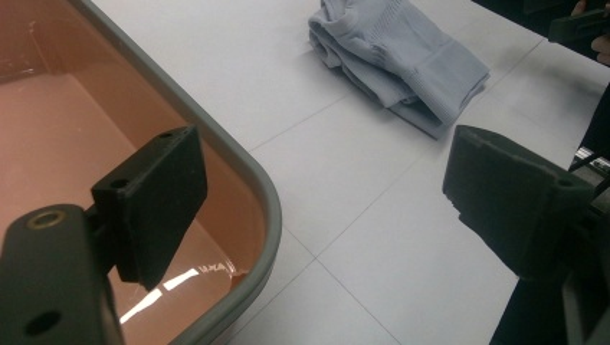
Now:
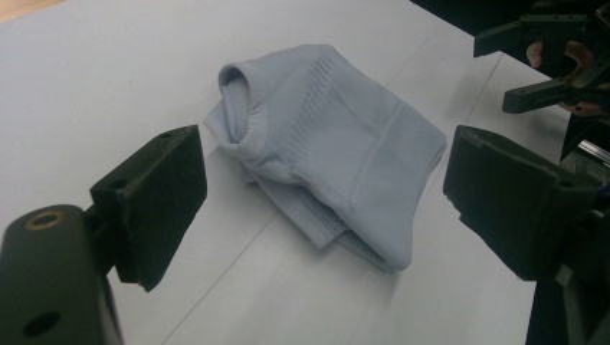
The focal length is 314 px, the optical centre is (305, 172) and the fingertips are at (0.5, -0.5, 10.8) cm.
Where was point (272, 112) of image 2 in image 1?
[361, 10]
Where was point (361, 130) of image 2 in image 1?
[421, 46]
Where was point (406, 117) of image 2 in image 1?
[456, 49]
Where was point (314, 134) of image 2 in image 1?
[387, 36]
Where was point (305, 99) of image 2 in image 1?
[383, 12]
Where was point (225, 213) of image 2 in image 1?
[313, 84]
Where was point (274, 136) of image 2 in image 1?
[361, 23]
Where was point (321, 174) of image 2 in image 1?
[394, 49]
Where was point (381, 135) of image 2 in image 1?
[437, 53]
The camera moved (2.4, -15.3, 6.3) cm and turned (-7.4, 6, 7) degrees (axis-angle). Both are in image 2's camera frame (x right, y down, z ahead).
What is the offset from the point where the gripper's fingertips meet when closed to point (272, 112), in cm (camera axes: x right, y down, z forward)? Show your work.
Same point in image 1: (361, 10)
Lens distortion: small
Corrected for the turn = (361, 10) rotated by (7.4, -6, -7) degrees = (307, -47)
Disparity in y = -47 - 112 = -159 px
Pixels from centre = -47 - 172 = -219 px
Depth = (focal length * move down - pixels from centre * move ahead) / disparity = (314 * (-15.3) - (-219) * 6.3) / (-159) = (-4804.2 - (-1379.7)) / (-159) = -3424.5 / (-159) = 21.5 cm
Right of the camera = (x - centre x) * depth / focal length = (272 - 305) * 21.5 / 314 = -2.3 cm
Down from the camera = (y - centre y) * depth / focal length = (112 - 172) * 21.5 / 314 = -4.1 cm
From the fingertips = (right, down, depth) - fingertips = (-2.3, -4.1, 21.5) - (0.5, -0.5, 10.8) = (-2.8, -3.6, 10.7) cm
Is that point where the fingertips would close? no
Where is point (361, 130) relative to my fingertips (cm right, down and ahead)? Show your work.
Same point in image 1: (421, 46)
Lens distortion: small
Corrected for the turn = (421, 46) rotated by (7.4, -6, -7) degrees = (372, -11)
Disparity in y = -11 - 130 = -141 px
Pixels from centre = -11 - 172 = -183 px
Depth = (focal length * move down - pixels from centre * move ahead) / disparity = (314 * (-15.3) - (-183) * 6.3) / (-141) = (-4804.2 - (-1152.9)) / (-141) = -3651.3 / (-141) = 25.9 cm
Right of the camera = (x - centre x) * depth / focal length = (361 - 305) * 25.9 / 314 = 4.6 cm
Down from the camera = (y - centre y) * depth / focal length = (130 - 172) * 25.9 / 314 = -3.5 cm
From the fingertips = (right, down, depth) - fingertips = (4.6, -3.5, 25.9) - (0.5, -0.5, 10.8) = (4.1, -3.0, 15.1) cm
Is that point where the fingertips would close? no
